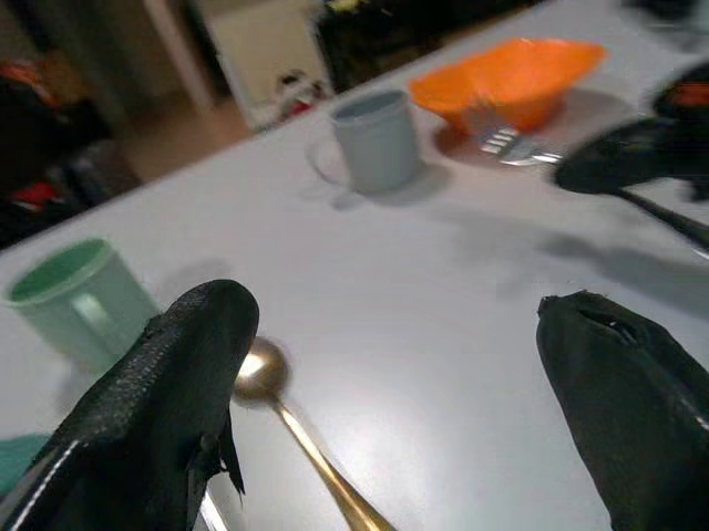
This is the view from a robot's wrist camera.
Query: Say which is more distant from the camera: the surface at <500, 440> or the surface at <121, 402>.
Result: the surface at <500, 440>
Query: What's the camera depth reading for the surface at <478, 438>? [mm] Roughly is fine. Say it as you would aloud.
Result: two hundred twenty-two millimetres
Query: What depth would a depth sensor at the camera report for the surface at <622, 176>? [mm] Roughly is fine. Say it as you would aloud.
Result: two hundred twenty-five millimetres
Query: Am I right that the surface at <44, 372> is closer to the camera than the surface at <332, 427>, or not? (yes/no)
Result: no
Query: So how far away from us is the surface at <196, 261> in this picture? [mm] Roughly is fine. Say it as you would aloud.
Result: four hundred forty-one millimetres
Query: How far does the surface at <500, 440> sit from the surface at <44, 372>? [mm] Roughly is fine. Say it as you would aloud.
Result: three hundred fifty-two millimetres
